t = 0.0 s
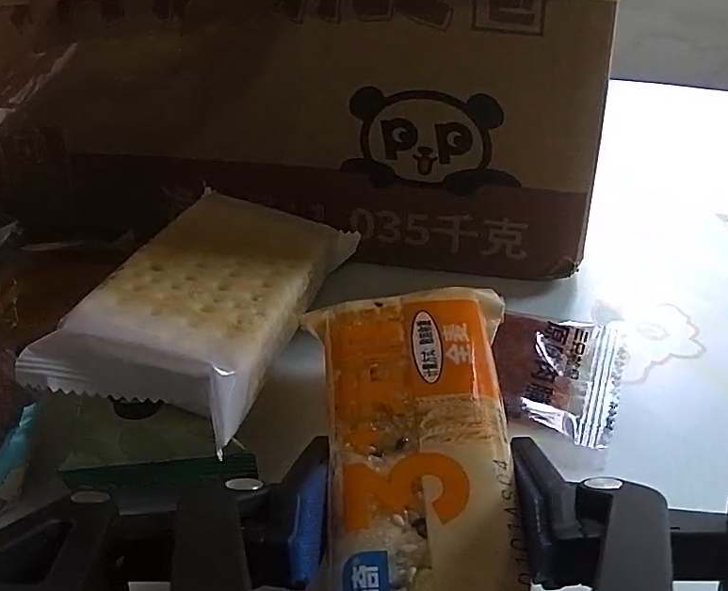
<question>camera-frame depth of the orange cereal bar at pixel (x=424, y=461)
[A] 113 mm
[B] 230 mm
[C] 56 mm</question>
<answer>A</answer>
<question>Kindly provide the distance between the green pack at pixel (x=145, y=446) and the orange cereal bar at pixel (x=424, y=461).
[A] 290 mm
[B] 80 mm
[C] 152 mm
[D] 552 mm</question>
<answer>B</answer>
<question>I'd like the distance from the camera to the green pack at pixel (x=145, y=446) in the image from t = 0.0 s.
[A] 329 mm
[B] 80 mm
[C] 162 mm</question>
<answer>C</answer>
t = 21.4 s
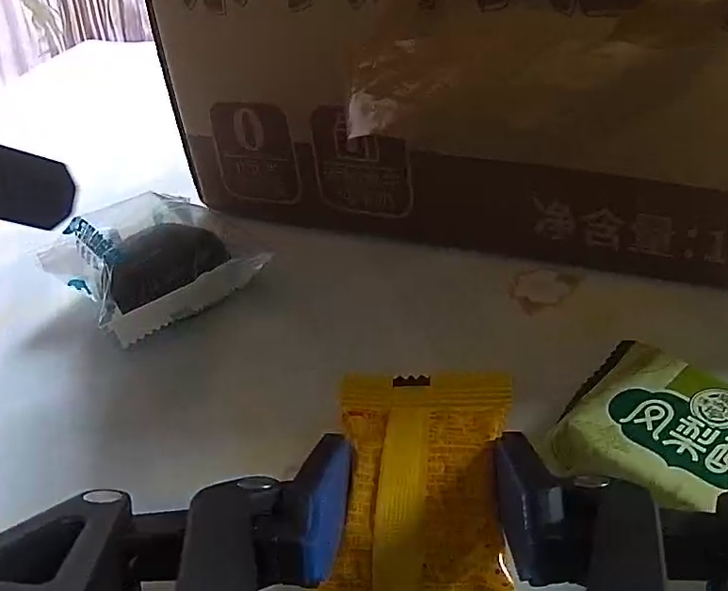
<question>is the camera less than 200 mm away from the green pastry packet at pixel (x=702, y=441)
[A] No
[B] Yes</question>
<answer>B</answer>
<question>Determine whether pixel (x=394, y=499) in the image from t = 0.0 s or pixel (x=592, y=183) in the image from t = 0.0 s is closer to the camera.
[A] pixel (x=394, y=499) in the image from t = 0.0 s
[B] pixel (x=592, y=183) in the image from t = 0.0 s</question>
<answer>A</answer>
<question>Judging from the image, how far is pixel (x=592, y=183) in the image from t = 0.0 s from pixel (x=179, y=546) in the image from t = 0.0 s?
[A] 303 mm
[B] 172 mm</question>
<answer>B</answer>
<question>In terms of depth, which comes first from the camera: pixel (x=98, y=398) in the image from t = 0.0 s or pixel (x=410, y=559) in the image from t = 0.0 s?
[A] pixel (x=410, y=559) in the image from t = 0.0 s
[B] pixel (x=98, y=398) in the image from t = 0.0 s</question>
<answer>A</answer>
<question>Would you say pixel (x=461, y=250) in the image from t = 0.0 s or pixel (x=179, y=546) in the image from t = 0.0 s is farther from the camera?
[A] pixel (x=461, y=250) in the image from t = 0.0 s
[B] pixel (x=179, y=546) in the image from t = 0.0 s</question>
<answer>A</answer>
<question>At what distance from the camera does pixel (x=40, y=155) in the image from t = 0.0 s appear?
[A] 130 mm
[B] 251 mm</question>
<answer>B</answer>
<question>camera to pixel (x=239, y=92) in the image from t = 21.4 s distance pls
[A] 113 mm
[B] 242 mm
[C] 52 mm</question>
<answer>B</answer>
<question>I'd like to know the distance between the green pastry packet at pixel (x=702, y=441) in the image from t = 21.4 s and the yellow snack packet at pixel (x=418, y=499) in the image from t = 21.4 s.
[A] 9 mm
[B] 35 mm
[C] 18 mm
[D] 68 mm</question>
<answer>D</answer>
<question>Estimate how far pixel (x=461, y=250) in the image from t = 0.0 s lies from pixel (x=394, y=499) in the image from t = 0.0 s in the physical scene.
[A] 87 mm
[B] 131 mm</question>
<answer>B</answer>
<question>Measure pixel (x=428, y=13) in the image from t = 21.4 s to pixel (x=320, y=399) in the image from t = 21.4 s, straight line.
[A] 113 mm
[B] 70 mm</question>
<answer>A</answer>
